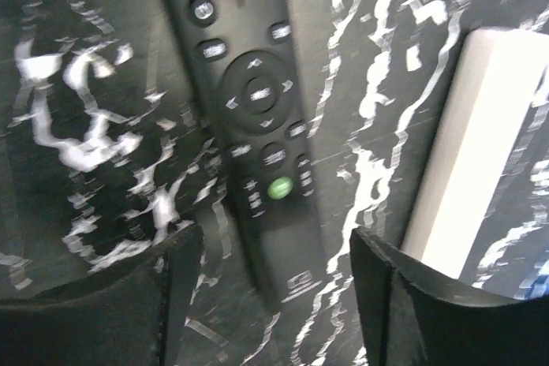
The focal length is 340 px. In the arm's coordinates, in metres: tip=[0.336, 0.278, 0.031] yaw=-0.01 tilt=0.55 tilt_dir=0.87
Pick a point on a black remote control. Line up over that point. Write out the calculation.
Black remote control: pixel (232, 31)
Where the gripper would land: (264, 218)
Offset right in the image ≈ -0.010 m
Offset up in the image ≈ 0.080 m
Image right, in the arm's axes = (cos(yaw), sin(yaw)) = (cos(-0.01), sin(-0.01)) = (1.000, -0.010)
Image up, in the arm's axes = (-sin(yaw), cos(yaw)) = (0.010, 1.000)
Move = offset right × image right + offset up × image up = -0.010 × (1.000, -0.010) + 0.080 × (0.010, 1.000) = (-0.009, 0.080) m
New position = tip + move = (0.336, 0.278) + (-0.009, 0.080) = (0.327, 0.358) m
Distance to move = √((-0.009)² + 0.080²) = 0.081 m
Lined up to begin with (within 0.02 m)? 0.081 ≥ 0.02, so no
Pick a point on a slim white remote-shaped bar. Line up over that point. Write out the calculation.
Slim white remote-shaped bar: pixel (504, 57)
Where the gripper would land: (264, 218)
Offset right in the image ≈ 0.112 m
Offset up in the image ≈ 0.069 m
Image right, in the arm's axes = (cos(yaw), sin(yaw)) = (cos(-0.01), sin(-0.01)) = (1.000, -0.010)
Image up, in the arm's axes = (-sin(yaw), cos(yaw)) = (0.010, 1.000)
Move = offset right × image right + offset up × image up = 0.112 × (1.000, -0.010) + 0.069 × (0.010, 1.000) = (0.113, 0.068) m
New position = tip + move = (0.336, 0.278) + (0.113, 0.068) = (0.449, 0.346) m
Distance to move = √(0.113² + 0.068²) = 0.132 m
Lined up to begin with (within 0.02 m)? 0.132 ≥ 0.02, so no
